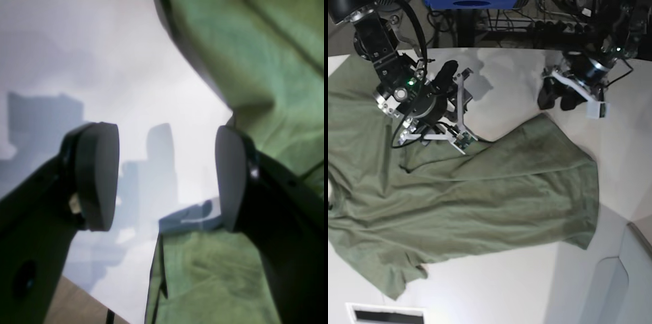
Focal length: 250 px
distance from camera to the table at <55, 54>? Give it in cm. 14.7
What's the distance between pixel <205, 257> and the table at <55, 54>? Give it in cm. 17.7
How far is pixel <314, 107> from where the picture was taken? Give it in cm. 17.2
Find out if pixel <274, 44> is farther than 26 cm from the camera No.
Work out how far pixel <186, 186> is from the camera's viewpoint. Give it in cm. 17.9
